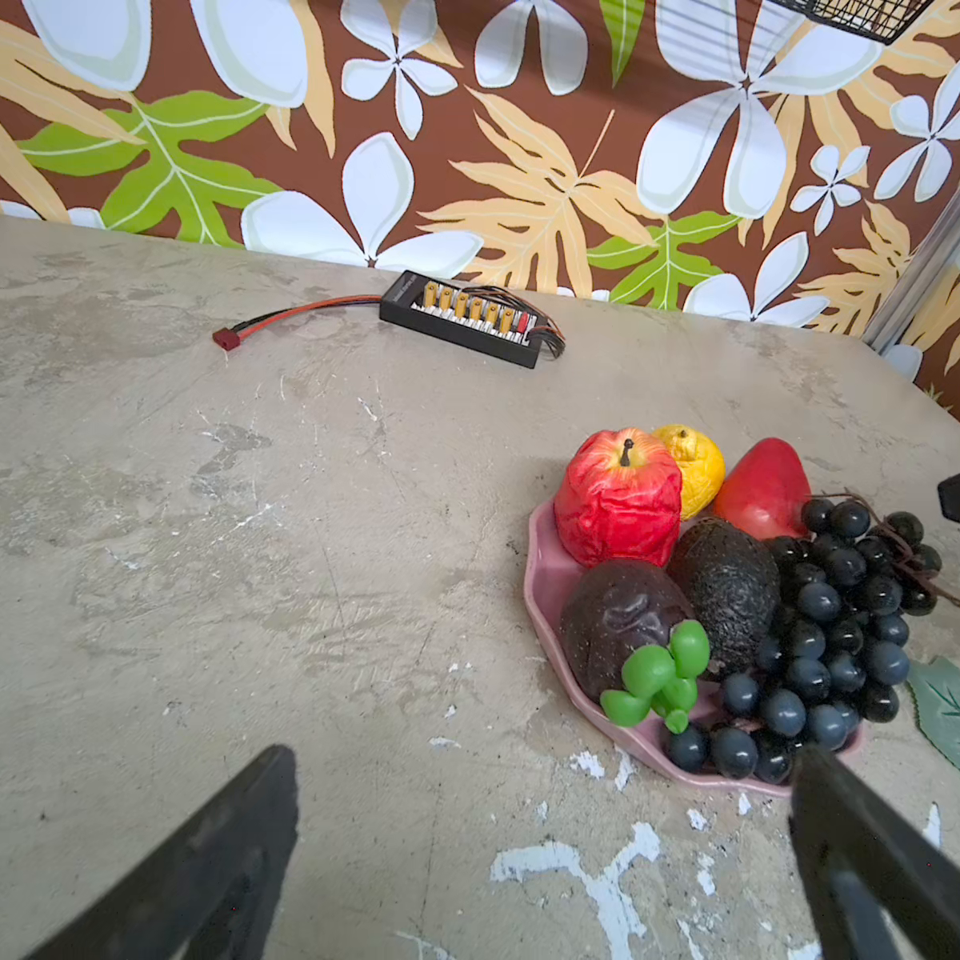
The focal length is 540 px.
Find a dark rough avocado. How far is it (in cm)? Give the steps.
Position in the image: (721, 568)
Opposite edges: (700, 520), (756, 646)
Apparent span = sqrt((756 - 700)^2 + (646 - 520)^2) = 138 px
Real span ≈ 6.4 cm
Distance from the camera = focal length * real span / apparent span = 540 * 6.4 / 138 = 25.0 cm
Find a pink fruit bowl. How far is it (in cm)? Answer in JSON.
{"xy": [556, 571], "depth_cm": 29.6}
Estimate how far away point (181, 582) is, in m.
0.249
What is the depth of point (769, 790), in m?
0.229
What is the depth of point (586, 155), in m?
0.549
